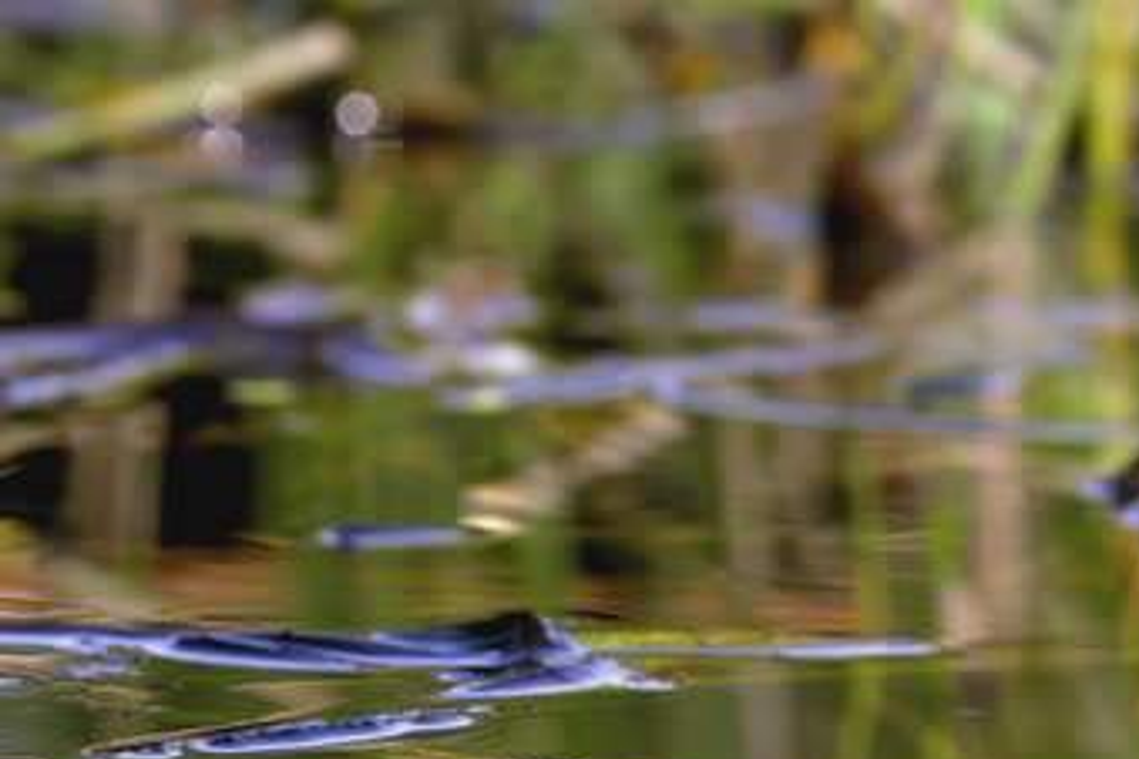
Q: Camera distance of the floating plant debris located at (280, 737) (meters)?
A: 0.679
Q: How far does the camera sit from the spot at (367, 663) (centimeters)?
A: 74.2
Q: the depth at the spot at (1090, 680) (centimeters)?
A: 75.9
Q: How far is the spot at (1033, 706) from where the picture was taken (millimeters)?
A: 736
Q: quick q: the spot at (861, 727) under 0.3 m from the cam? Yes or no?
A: No
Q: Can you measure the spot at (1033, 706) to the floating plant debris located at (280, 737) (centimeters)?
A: 16.8
